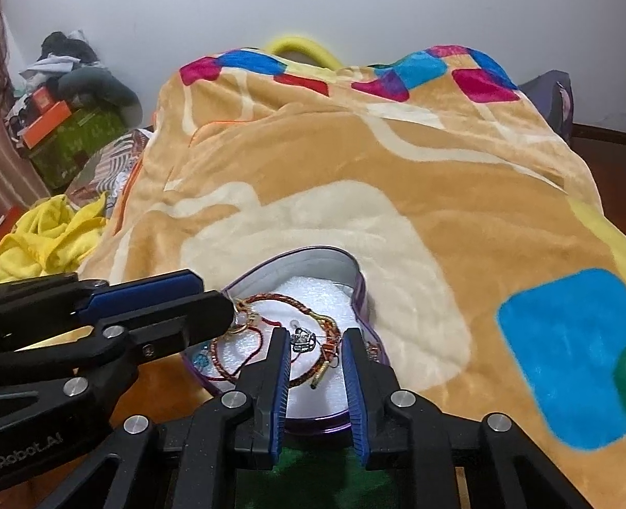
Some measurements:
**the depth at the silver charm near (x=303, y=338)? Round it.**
14 cm

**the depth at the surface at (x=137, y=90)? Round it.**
137 cm

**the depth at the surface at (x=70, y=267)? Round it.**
45 cm

